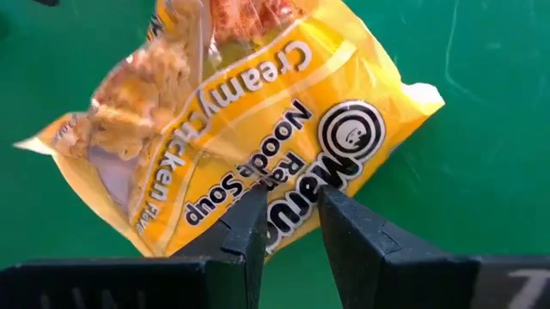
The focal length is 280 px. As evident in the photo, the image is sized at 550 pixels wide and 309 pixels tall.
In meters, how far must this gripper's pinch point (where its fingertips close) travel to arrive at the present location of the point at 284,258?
0.039

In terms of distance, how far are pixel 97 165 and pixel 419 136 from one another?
13.6cm

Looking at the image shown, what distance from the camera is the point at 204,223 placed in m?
0.111

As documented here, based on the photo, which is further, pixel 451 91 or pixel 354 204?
pixel 451 91

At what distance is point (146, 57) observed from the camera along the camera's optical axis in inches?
4.29

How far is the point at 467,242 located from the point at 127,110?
14.5cm

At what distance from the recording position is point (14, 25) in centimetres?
19.5

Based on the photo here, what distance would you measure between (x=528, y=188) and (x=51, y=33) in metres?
0.270

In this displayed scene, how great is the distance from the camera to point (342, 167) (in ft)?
0.333

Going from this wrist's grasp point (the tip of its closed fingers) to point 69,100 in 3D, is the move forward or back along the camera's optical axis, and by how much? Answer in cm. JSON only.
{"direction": "forward", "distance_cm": 6.9}

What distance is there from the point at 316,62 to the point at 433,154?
0.062 m

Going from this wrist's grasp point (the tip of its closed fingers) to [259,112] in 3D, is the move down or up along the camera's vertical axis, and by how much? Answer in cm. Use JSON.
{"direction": "up", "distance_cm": 3.3}

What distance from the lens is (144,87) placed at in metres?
0.111

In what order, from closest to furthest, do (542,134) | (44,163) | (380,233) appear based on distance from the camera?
1. (380,233)
2. (542,134)
3. (44,163)

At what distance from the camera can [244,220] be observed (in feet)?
0.250

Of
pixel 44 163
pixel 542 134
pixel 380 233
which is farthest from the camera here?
pixel 44 163

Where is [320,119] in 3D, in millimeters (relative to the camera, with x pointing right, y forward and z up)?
(17, 97, 12)

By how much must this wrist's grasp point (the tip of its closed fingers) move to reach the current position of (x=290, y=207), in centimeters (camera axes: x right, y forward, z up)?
(-0.3, -0.4, -0.1)

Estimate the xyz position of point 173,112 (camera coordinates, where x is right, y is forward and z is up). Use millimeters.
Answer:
(-38, 107, 16)

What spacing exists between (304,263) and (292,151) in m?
0.060

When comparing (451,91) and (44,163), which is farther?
(44,163)

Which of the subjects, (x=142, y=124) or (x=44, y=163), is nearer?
(x=142, y=124)

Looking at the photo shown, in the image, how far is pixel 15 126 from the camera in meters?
0.195

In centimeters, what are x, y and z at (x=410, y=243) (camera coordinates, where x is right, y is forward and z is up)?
(3.1, 6.3, -2.0)

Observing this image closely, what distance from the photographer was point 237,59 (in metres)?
0.097

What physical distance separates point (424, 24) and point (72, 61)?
20.1 cm

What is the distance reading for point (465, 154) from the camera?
0.357 feet
